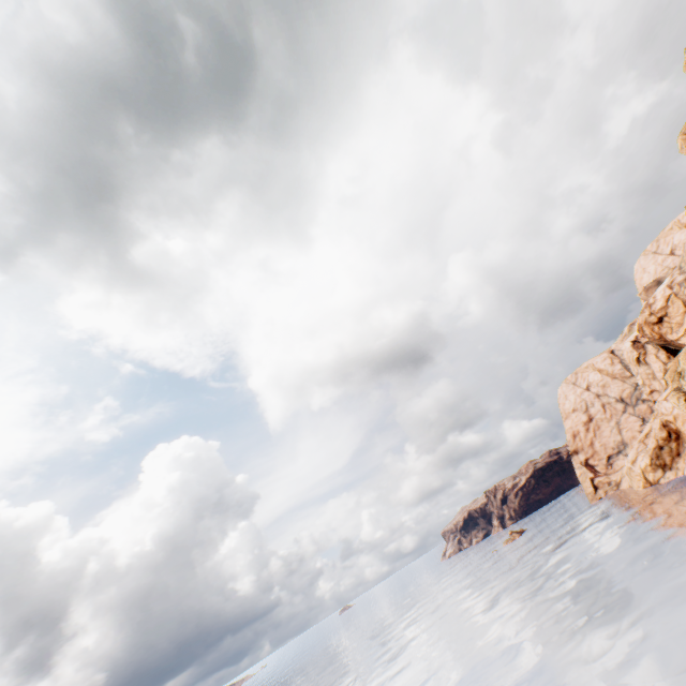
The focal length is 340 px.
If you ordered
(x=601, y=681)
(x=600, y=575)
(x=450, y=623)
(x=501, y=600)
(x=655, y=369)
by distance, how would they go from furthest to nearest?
1. (x=655, y=369)
2. (x=450, y=623)
3. (x=501, y=600)
4. (x=600, y=575)
5. (x=601, y=681)

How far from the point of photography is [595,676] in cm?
2336

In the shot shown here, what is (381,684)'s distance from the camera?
163ft

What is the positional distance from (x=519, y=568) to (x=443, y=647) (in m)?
24.9

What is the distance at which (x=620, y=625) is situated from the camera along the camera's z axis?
2723 cm

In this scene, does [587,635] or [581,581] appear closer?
[587,635]

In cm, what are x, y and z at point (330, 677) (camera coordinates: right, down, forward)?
(-267, 7251, 7425)

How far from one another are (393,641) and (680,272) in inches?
3593

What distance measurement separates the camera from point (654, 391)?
71125mm

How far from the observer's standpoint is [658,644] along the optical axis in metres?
22.6

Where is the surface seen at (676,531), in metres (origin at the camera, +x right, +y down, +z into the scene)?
(36.56, 20.60, 37.56)

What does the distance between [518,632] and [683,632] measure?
2035 cm

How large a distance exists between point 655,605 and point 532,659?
11.4 meters

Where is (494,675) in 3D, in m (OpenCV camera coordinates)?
(14.09, 30.91, 31.86)

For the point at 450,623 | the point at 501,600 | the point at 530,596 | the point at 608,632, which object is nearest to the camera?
the point at 608,632

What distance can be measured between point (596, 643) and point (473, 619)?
31.2 meters

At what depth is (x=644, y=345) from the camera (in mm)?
72938

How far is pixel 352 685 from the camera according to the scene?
191 feet

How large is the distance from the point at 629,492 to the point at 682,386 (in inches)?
1153

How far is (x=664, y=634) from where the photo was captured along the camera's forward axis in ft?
76.3

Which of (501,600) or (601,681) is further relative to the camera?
(501,600)

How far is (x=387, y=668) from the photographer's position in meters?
55.0

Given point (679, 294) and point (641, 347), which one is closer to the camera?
point (679, 294)
